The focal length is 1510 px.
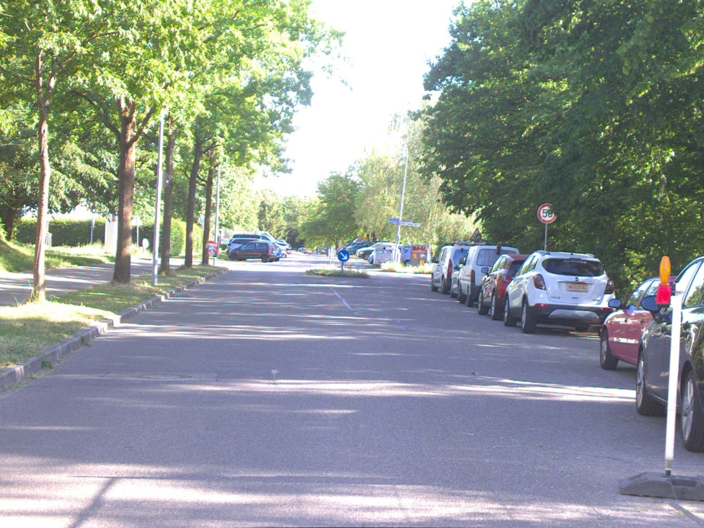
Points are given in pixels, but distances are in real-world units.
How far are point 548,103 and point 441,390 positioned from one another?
28.8m

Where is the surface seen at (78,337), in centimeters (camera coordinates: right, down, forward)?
(-383, 103, 2111)

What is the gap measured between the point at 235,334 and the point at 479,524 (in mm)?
16882

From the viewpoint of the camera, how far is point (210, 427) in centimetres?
1262

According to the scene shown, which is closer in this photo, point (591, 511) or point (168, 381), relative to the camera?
point (591, 511)

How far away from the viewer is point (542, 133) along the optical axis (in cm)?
4880

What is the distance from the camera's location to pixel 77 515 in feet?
28.0

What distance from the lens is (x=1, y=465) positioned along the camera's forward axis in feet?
34.2

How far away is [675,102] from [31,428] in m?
20.1

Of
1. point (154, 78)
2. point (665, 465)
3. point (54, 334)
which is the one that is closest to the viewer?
point (665, 465)

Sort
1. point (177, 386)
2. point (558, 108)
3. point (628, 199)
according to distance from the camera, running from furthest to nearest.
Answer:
point (558, 108)
point (628, 199)
point (177, 386)

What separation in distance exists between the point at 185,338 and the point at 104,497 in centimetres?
1467

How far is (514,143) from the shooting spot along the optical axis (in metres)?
49.3

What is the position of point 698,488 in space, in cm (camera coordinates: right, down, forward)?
(220, 142, 959)

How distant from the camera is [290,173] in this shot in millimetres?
76722

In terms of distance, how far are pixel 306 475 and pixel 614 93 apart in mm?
20958

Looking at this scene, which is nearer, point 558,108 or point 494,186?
point 558,108

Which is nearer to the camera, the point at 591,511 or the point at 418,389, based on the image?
the point at 591,511

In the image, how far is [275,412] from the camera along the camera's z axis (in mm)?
13708

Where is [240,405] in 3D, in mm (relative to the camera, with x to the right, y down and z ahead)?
(-1047, 1324, 14203)

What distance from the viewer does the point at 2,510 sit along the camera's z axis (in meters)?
8.73

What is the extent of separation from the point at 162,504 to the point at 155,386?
7.05 metres

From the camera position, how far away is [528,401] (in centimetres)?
1577
